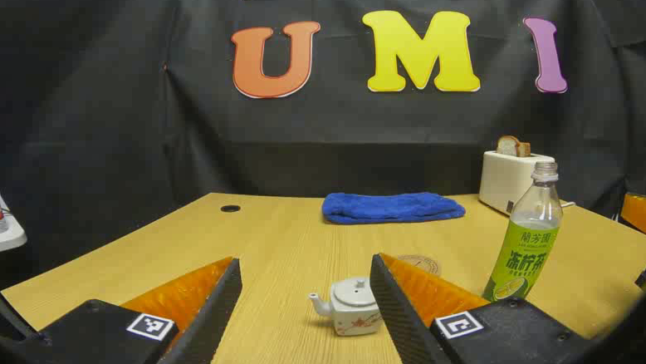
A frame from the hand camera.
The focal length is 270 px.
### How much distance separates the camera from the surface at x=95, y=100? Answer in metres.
Looks like 0.526 metres.

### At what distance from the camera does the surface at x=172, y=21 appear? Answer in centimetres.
About 69.9 centimetres from the camera.

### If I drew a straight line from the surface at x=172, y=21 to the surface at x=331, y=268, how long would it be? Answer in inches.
Just about 41.2 inches.

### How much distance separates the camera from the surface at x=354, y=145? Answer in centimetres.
Roughly 70.3 centimetres from the viewpoint.

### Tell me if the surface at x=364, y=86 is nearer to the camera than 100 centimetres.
Yes

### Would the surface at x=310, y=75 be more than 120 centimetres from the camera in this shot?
No

